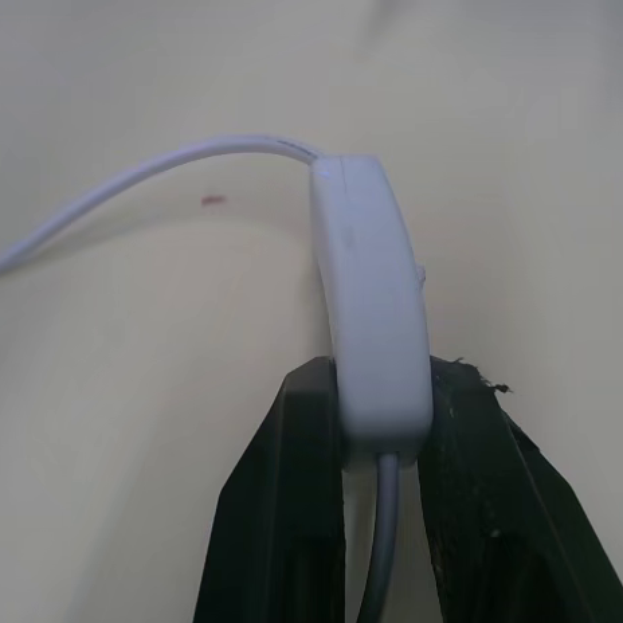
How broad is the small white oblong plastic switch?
0.6 inches
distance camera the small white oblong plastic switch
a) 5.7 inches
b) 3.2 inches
b) 3.2 inches
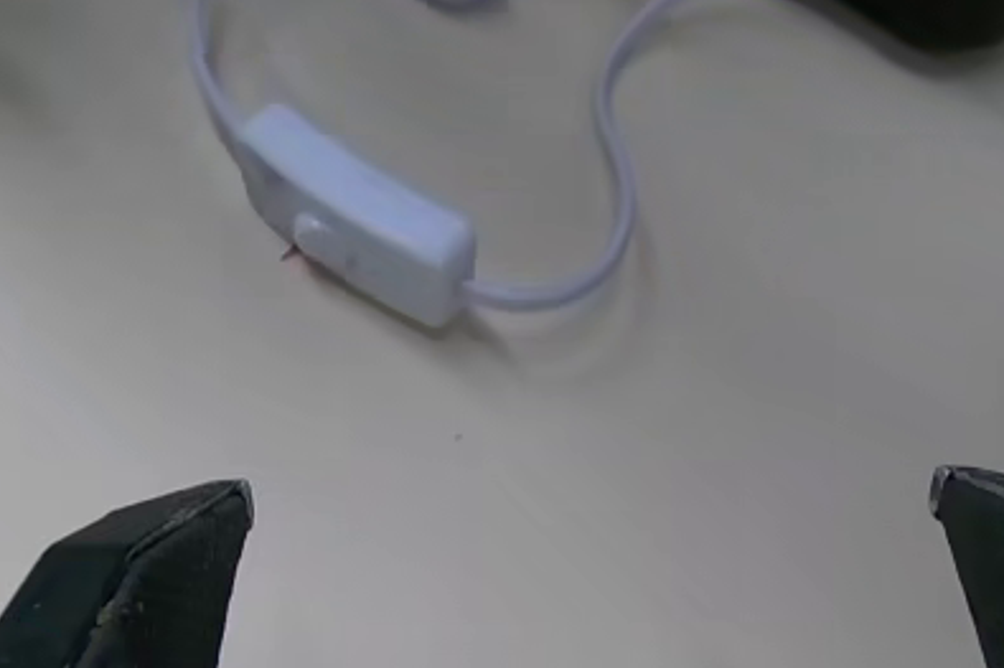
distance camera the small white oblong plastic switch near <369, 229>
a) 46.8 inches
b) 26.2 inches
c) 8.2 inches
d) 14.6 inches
c) 8.2 inches
